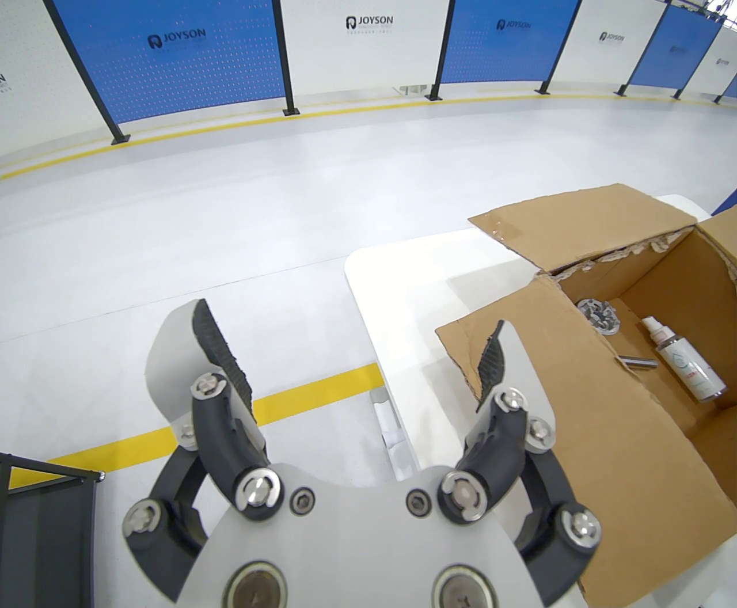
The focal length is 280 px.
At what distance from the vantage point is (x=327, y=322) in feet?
3.909

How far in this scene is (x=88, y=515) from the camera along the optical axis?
0.738 meters

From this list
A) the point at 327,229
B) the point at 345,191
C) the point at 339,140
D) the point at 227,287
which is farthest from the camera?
the point at 339,140

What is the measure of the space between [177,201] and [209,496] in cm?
160.8

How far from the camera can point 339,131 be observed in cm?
219.3

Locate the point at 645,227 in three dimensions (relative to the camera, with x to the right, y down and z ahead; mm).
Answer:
(334, -96, 297)

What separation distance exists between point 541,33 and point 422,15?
1.383 metres

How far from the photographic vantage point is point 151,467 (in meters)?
0.855

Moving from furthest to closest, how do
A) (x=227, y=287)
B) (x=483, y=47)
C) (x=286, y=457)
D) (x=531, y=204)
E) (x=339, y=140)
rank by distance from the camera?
(x=483, y=47) > (x=339, y=140) > (x=227, y=287) > (x=286, y=457) > (x=531, y=204)

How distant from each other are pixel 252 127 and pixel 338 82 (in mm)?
861

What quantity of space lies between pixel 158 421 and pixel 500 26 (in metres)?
3.876

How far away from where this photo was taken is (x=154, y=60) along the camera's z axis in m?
1.806

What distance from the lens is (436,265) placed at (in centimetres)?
47.5

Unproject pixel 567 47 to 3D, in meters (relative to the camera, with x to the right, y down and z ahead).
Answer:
(2.264, -2.832, 2.665)

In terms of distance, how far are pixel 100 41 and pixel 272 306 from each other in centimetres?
228.7

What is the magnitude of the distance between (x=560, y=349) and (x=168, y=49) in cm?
288.0

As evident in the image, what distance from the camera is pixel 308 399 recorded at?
0.997 m

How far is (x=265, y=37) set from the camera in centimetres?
193.3

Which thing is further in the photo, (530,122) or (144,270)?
(530,122)

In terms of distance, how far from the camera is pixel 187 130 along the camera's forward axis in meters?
2.154

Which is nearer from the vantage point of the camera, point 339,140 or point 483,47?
point 339,140

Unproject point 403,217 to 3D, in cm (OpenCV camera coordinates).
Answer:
(26.8, -53.6, 160.9)

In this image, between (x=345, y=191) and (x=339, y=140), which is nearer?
(x=345, y=191)
